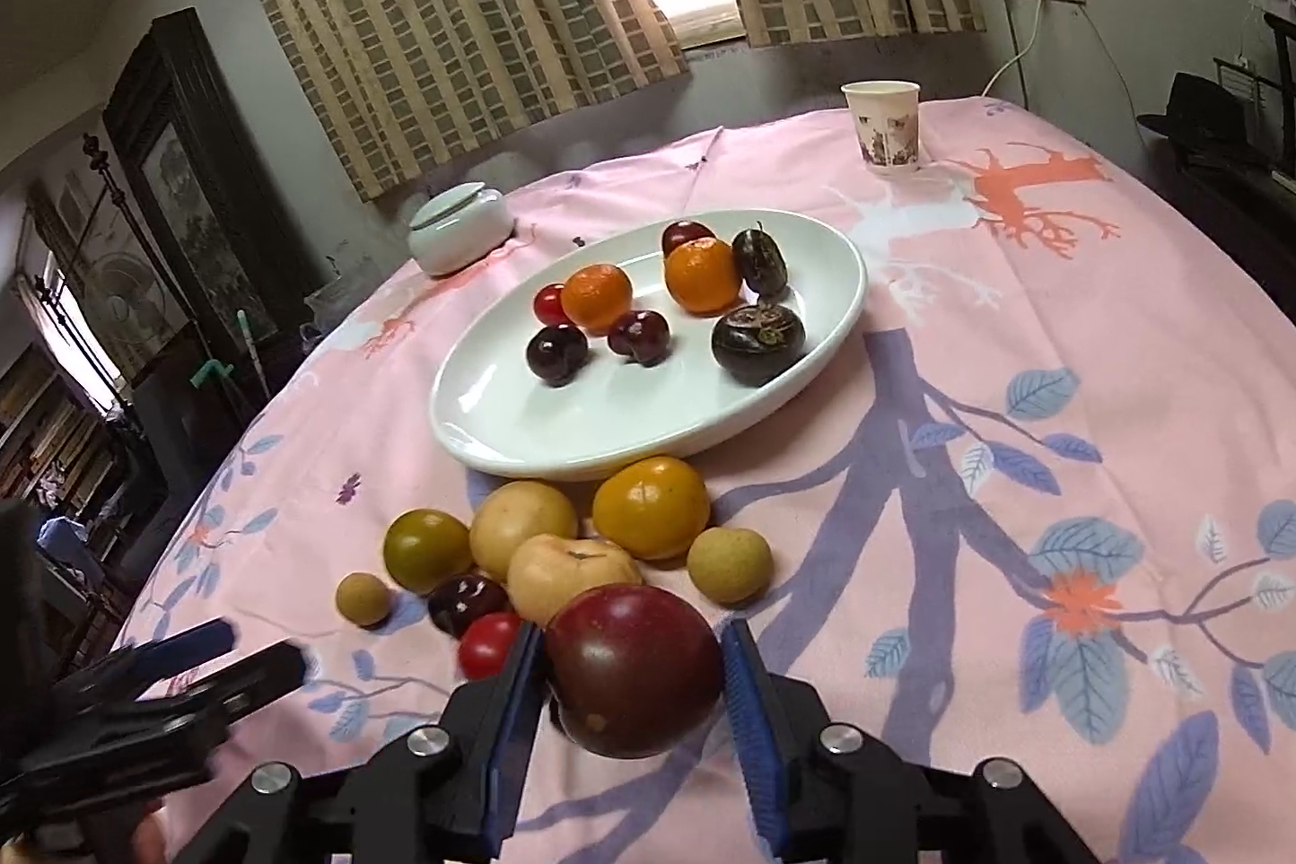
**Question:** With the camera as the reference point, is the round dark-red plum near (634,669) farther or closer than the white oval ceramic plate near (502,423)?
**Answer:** closer

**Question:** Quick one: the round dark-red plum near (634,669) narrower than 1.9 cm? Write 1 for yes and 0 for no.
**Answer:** 0

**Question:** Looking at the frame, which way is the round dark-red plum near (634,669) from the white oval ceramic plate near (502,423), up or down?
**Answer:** down

